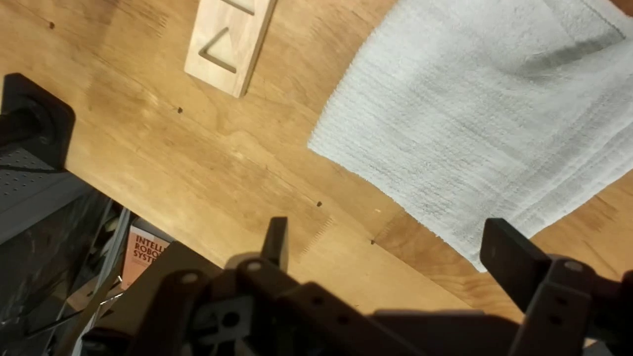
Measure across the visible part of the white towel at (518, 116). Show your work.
Physical size ~ 21.9 cm
Edge pixels: (384, 20), (610, 183)
Apparent size = sqrt((610 - 384)**2 + (183 - 20)**2) = 279 px
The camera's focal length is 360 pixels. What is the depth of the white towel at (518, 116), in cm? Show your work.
Distance from the camera = focal length * physical size / apparent size = 360 * 21.9 / 279 = 28.3 cm
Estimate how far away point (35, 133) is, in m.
0.38
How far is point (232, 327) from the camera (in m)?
0.11
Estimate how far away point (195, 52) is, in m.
0.31
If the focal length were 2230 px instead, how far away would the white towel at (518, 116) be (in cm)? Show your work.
Distance from the camera = focal length * physical size / apparent size = 2230 * 21.9 / 279 = 175.0 cm
